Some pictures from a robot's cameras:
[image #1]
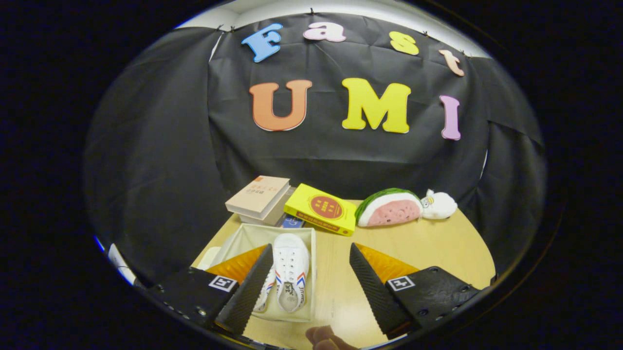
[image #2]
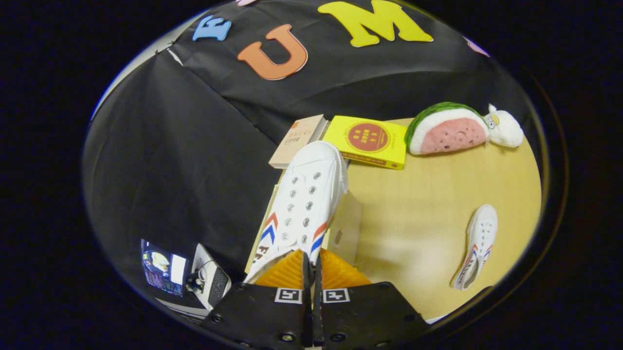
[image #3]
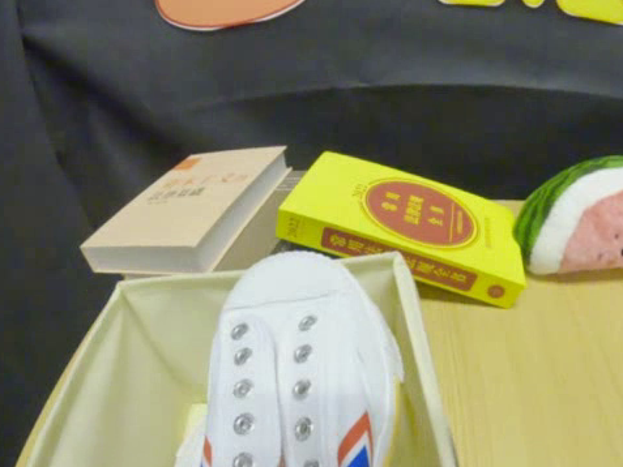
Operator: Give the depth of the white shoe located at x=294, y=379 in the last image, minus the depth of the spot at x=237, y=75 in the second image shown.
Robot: -381 millimeters.
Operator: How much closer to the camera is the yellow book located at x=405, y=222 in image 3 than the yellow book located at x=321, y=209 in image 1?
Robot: 106 millimeters.
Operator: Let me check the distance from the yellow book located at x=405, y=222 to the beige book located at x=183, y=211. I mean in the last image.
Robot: 230 millimeters.
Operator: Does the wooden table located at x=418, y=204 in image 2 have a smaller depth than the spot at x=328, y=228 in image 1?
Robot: Yes.
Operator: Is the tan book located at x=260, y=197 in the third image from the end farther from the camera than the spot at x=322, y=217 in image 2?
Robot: Yes.
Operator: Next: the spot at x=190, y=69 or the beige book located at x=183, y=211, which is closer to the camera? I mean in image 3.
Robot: The beige book located at x=183, y=211.
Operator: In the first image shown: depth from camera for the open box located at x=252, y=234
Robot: 363 millimeters.
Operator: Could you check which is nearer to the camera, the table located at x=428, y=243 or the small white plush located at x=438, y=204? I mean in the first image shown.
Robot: The table.
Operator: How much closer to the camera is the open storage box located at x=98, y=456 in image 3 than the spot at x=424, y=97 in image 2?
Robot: 227 millimeters.
